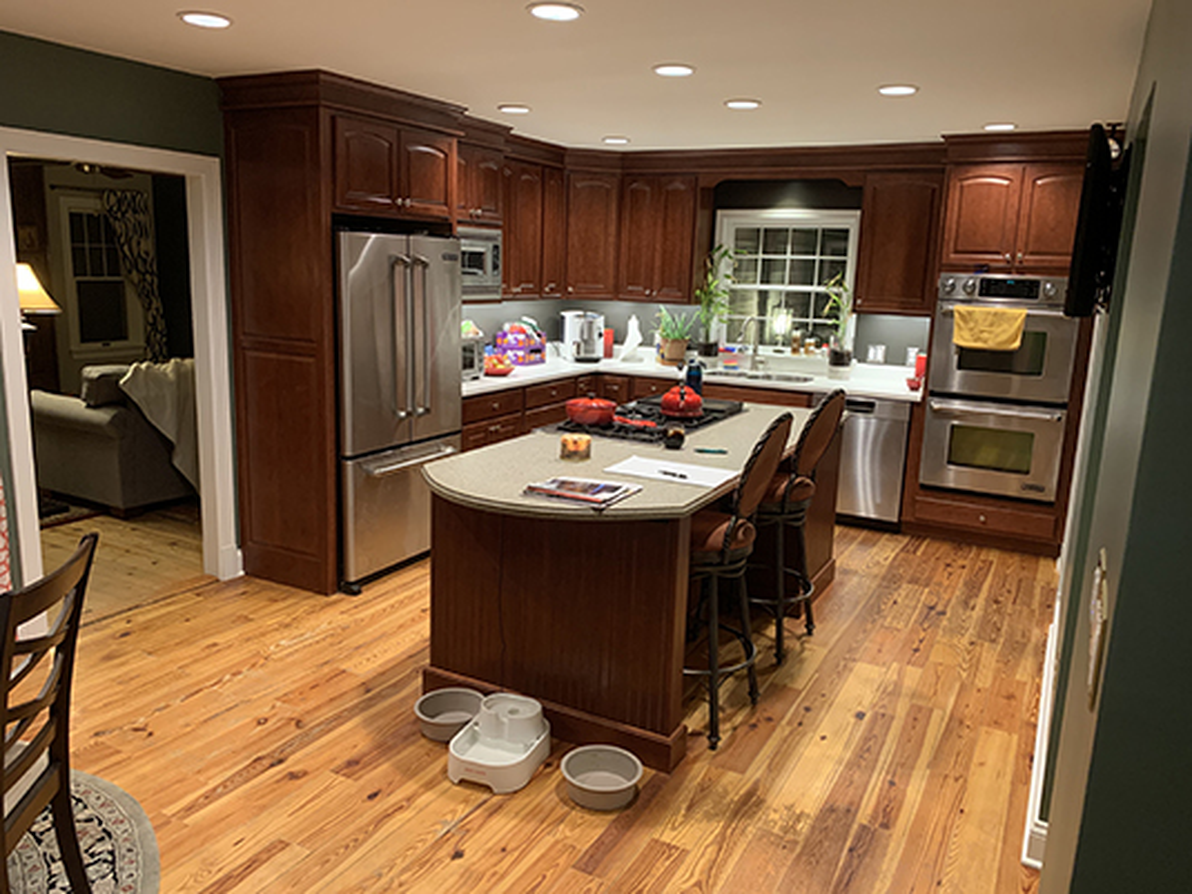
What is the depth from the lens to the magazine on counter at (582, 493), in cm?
279.3
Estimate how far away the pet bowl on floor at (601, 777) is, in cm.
279.3
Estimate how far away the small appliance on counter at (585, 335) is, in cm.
643.4
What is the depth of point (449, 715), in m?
3.088
